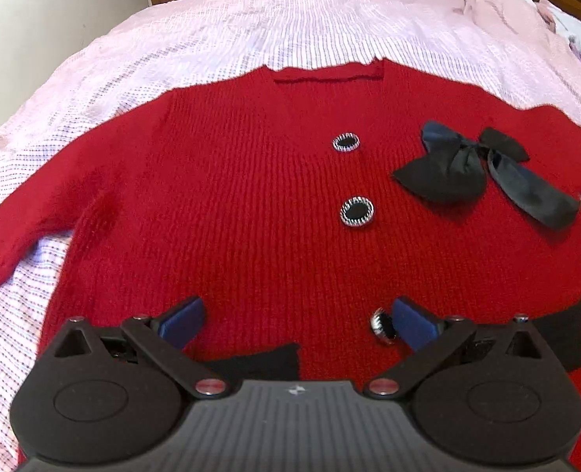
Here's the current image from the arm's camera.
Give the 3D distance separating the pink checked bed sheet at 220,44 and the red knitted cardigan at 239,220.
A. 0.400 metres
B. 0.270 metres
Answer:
A.
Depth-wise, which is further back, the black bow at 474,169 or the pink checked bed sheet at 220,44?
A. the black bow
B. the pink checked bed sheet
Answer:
B.
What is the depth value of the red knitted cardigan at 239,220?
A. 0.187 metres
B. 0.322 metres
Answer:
A.
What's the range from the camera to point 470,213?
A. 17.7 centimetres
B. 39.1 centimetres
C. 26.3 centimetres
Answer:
A.
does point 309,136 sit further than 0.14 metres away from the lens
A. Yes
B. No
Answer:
A.
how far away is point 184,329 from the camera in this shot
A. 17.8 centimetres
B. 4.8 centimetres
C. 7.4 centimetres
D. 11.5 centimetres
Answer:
D.
